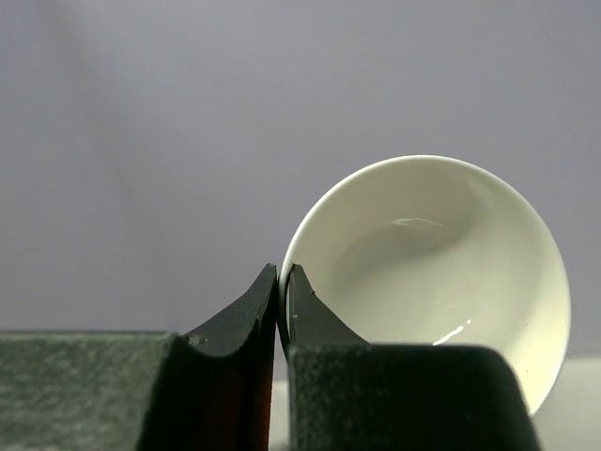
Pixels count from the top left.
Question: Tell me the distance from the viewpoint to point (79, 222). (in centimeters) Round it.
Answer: 53 cm.

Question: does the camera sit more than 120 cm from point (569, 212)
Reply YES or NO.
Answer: NO.

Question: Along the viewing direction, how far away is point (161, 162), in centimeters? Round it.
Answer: 62 cm.

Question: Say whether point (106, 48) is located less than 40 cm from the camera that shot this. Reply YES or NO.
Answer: NO.

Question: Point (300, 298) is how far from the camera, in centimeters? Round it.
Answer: 11 cm.

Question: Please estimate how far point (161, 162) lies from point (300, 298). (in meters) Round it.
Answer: 0.58 m.

